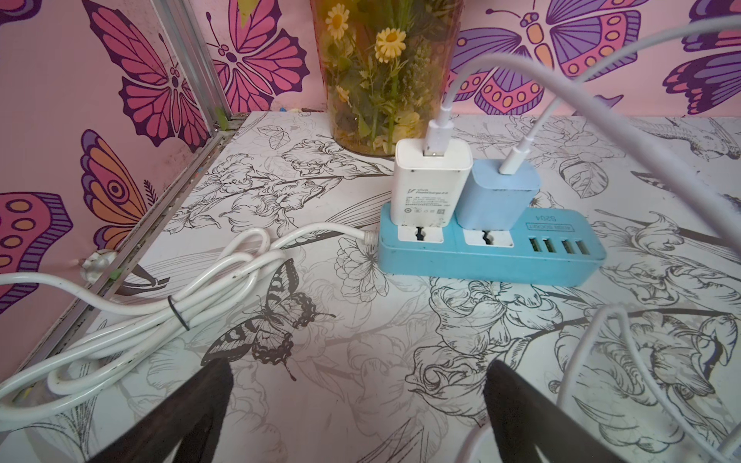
I need the approach-axis distance from the fingertips to the vase.
[A] 0.225m
[B] 0.437m
[A]
I need the approach-axis distance from the fingertips to the strip.
[A] 0.041m
[B] 0.097m
[C] 0.027m
[D] 0.063m
[B]
I need the approach-axis distance from the fingertips to the white adapter.
[A] 0.102m
[B] 0.169m
[A]
Tell me the horizontal and vertical moves to align the end effector with the vase.
[A] 0.026m to the right, then 0.093m up
[B] 0.026m to the left, then 0.093m up
[C] 0.026m to the right, then 0.093m down
[D] 0.026m to the left, then 0.093m down
[A]
Estimate how far the strip sits to the left or right of the gripper tips.
[A] 0.090m to the right
[B] 0.090m to the left
[A]
